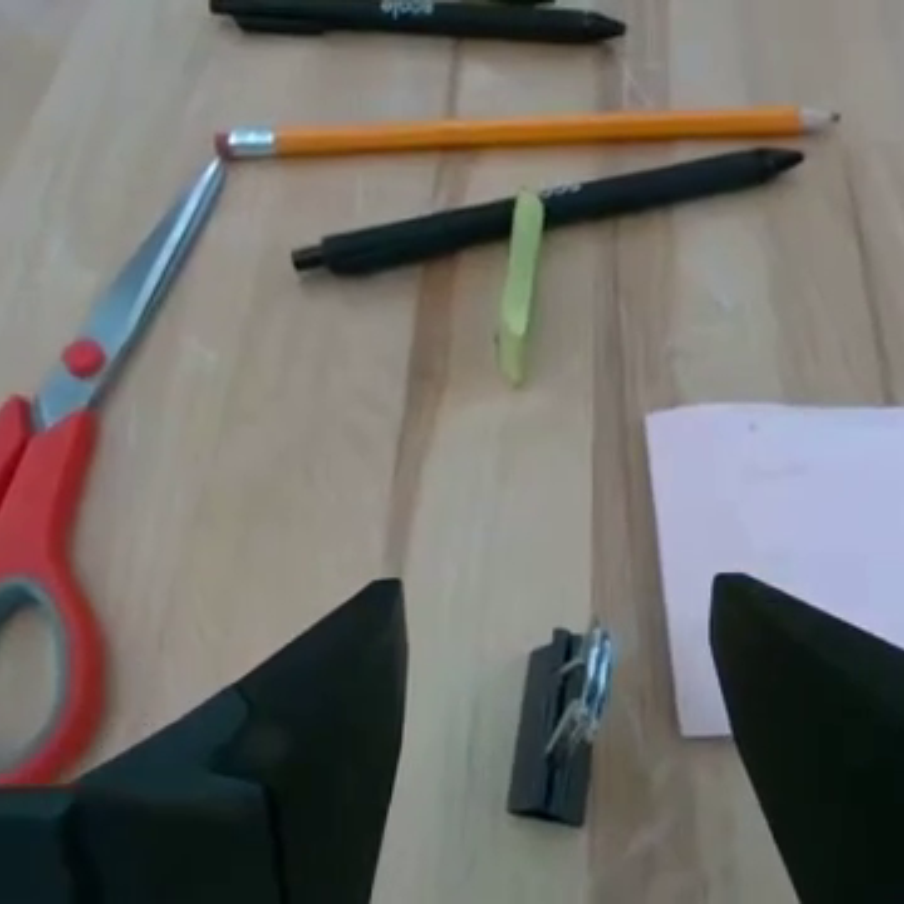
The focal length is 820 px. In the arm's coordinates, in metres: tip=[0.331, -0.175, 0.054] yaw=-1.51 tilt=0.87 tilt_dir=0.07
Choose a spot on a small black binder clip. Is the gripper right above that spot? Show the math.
Small black binder clip: at (561, 731)
Spot straight below the gripper: (532, 707)
Gap right in the picture ≈ 0.006 m
Gap up in the picture ≈ -0.004 m
Picture right, in the arm's axes = (cos(yaw), sin(yaw)) = (cos(-1.51), sin(-1.51)) = (0.061, -0.998)
Picture up, in the arm's axes = (-sin(yaw), cos(yaw)) = (0.998, 0.061)
Move = gap right × picture right + gap up × picture up = 0.006 × (0.061, -0.998) + (-0.004) × (0.998, 0.061) = (-0.004, -0.006) m
New position = tip + move = (0.331, -0.175) + (-0.004, -0.006) = (0.327, -0.181) m
Length of the move = √((-0.004)² + (-0.006)²) = 0.007 m
Lined up (within 0.02 m)? 0.007 < 0.02, so yes
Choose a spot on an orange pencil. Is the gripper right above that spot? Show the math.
Orange pencil: at (523, 126)
Spot straight below the gripper: (532, 707)
Gap right in the picture ≈ 0.003 m
Gap up in the picture ≈ 0.171 m
Picture right, in the arm's axes = (cos(yaw), sin(yaw)) = (cos(-1.51), sin(-1.51)) = (0.061, -0.998)
Picture up, in the arm's axes = (-sin(yaw), cos(yaw)) = (0.998, 0.061)
Move = gap right × picture right + gap up × picture up = 0.003 × (0.061, -0.998) + 0.171 × (0.998, 0.061) = (0.171, 0.007) m
New position = tip + move = (0.331, -0.175) + (0.171, 0.007) = (0.502, -0.168) m
Length of the move = √(0.171² + 0.007²) = 0.171 m
Lined up (within 0.02 m)? 0.171 ≥ 0.02, so no
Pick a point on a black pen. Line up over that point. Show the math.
Black pen: at (558, 207)
Spot straight below the gripper: (532, 707)
Gap right in the picture ≈ 0.012 m
Gap up in the picture ≈ 0.136 m
Picture right, in the arm's axes = (cos(yaw), sin(yaw)) = (cos(-1.51), sin(-1.51)) = (0.061, -0.998)
Picture up, in the arm's axes = (-sin(yaw), cos(yaw)) = (0.998, 0.061)
Move = gap right × picture right + gap up × picture up = 0.012 × (0.061, -0.998) + 0.136 × (0.998, 0.061) = (0.136, -0.004) m
New position = tip + move = (0.331, -0.175) + (0.136, -0.004) = (0.467, -0.179) m
Length of the move = √(0.136² + (-0.004)²) = 0.136 m
Lined up before moving (within 0.02 m)? 0.136 ≥ 0.02, so no
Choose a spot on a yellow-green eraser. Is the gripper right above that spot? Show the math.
Yellow-green eraser: at (523, 282)
Spot straight below the gripper: (532, 707)
Gap right in the picture ≈ 0.001 m
Gap up in the picture ≈ 0.098 m
Picture right, in the arm's axes = (cos(yaw), sin(yaw)) = (cos(-1.51), sin(-1.51)) = (0.061, -0.998)
Picture up, in the arm's axes = (-sin(yaw), cos(yaw)) = (0.998, 0.061)
Move = gap right × picture right + gap up × picture up = 0.001 × (0.061, -0.998) + 0.098 × (0.998, 0.061) = (0.098, 0.005) m
New position = tip + move = (0.331, -0.175) + (0.098, 0.005) = (0.429, -0.170) m
Length of the move = √(0.098² + 0.005²) = 0.098 m
Lined up (within 0.02 m)? 0.098 ≥ 0.02, so no
